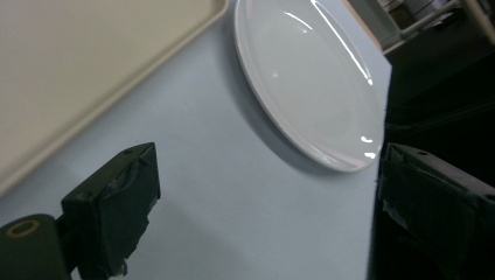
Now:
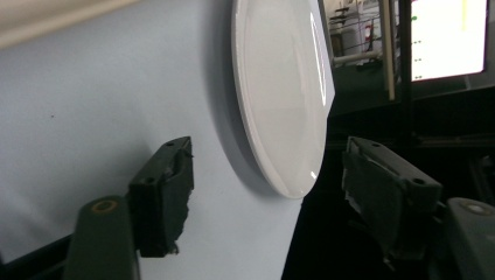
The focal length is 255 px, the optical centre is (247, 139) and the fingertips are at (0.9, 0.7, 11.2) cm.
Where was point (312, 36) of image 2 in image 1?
[334, 34]
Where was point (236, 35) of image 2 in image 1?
[244, 56]
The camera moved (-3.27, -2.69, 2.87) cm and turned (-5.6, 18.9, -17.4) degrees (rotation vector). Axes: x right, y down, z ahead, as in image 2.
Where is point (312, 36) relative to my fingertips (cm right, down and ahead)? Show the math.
Same point in image 1: (334, 34)
Lens distortion: small
Corrected for the turn = (334, 34) rotated by (5.6, -18.9, 17.4) degrees = (279, 31)
Shift in x = 279 - 312 = -33 px
Pixels from centre = 279 - 247 = 32 px
Depth = (focal length * move right - pixels from centre * move ahead) / shift = (255 * (-3.27) - 32 * 2.87) / (-33) = (-833.85 - 91.84) / (-33) = -925.69 / (-33) = 28.1 cm
Right of the camera = (x - centre x) * depth / focal length = (312 - 247) * 28.1 / 255 = 7.2 cm
Down from the camera = (y - centre y) * depth / focal length = (36 - 139) * 28.1 / 255 = -11.4 cm
From the fingertips = (right, down, depth) - fingertips = (7.2, -11.4, 28.1) - (0.9, 0.7, 11.2) = (6.3, -12.1, 16.9) cm
Would closing now pinch that exact spot? no
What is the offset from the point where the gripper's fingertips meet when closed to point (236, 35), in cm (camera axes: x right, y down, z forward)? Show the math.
Same point in image 1: (244, 56)
Lens distortion: small
Corrected for the turn = (244, 56) rotated by (5.6, -18.9, 17.4) degrees = (188, 13)
Shift in x = 188 - 236 = -48 px
Pixels from centre = 188 - 247 = -59 px
Depth = (focal length * move right - pixels from centre * move ahead) / shift = (255 * (-3.27) - (-59) * 2.87) / (-48) = (-833.85 - (-169.33)) / (-48) = -664.52 / (-48) = 13.8 cm
Right of the camera = (x - centre x) * depth / focal length = (236 - 247) * 13.8 / 255 = -0.6 cm
Down from the camera = (y - centre y) * depth / focal length = (35 - 139) * 13.8 / 255 = -5.6 cm
From the fingertips = (right, down, depth) - fingertips = (-0.6, -5.6, 13.8) - (0.9, 0.7, 11.2) = (-1.5, -6.3, 2.6) cm
Would closing now pinch that exact spot? no
